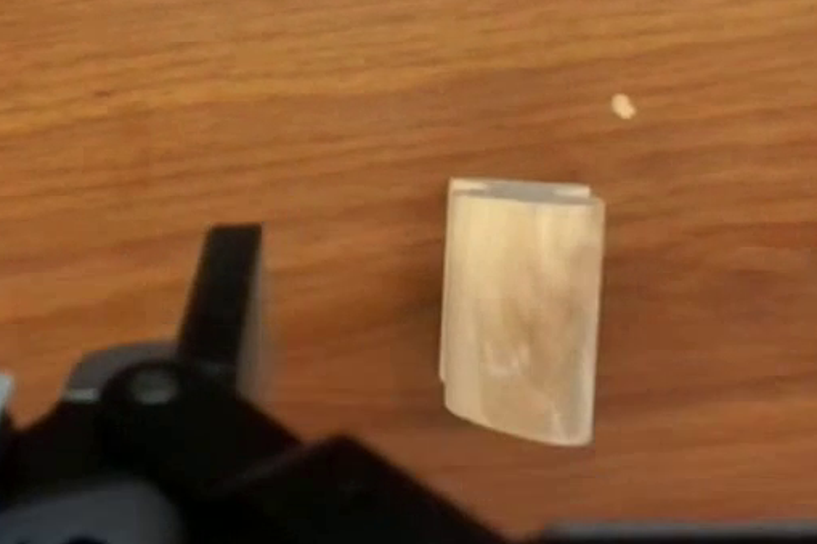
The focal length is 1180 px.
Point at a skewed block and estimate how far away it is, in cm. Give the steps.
Pixel: (522, 286)
Edges: (513, 434), (527, 183)
Apparent span = sqrt((527 - 513)**2 + (434 - 183)**2) = 251 px
Real span ~ 5.4 cm
Depth = focal length * real span / apparent span = 1180 * 5.4 / 251 = 25.4 cm
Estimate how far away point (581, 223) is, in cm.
24.5
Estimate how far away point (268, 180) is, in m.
0.282
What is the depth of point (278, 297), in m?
0.287
